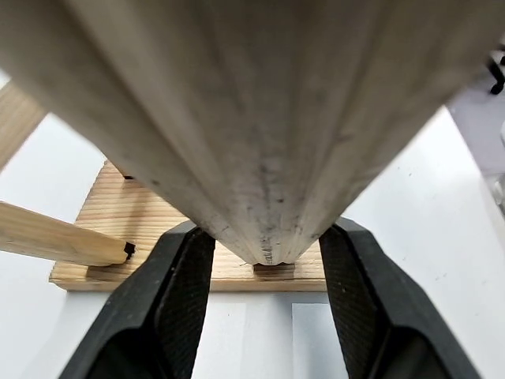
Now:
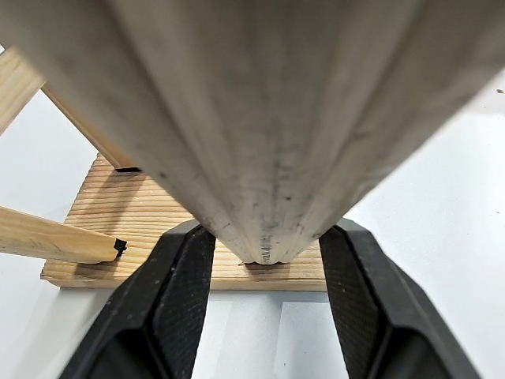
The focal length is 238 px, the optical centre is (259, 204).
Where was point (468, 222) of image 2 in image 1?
hidden
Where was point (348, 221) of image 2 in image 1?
on the gripper
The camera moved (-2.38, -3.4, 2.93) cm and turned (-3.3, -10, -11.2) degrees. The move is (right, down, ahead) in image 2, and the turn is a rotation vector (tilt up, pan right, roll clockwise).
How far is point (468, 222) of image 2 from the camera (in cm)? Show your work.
Match in image 1: hidden, so can't triangulate
Depth ≈ 18.6 cm
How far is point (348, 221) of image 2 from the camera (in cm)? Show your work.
Match in image 1: it moves with the camera, so can't triangulate
Depth ≈ 8.0 cm
